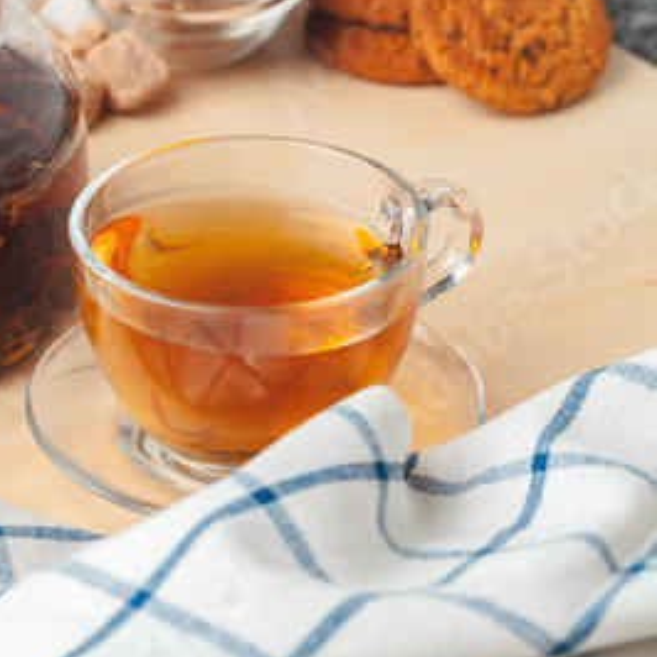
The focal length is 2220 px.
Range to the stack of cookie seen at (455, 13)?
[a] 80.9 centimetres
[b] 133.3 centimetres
a
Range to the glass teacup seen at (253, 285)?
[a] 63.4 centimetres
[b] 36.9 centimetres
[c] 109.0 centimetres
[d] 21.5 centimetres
a
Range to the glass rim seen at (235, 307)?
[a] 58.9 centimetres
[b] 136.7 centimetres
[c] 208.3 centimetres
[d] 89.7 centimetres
a
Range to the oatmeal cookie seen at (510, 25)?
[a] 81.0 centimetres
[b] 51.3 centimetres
a
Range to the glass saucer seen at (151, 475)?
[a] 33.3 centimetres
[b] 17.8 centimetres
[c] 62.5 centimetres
c
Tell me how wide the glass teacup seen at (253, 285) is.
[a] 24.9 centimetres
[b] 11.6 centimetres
b
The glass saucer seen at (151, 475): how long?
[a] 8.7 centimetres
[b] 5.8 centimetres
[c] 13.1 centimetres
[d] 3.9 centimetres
c
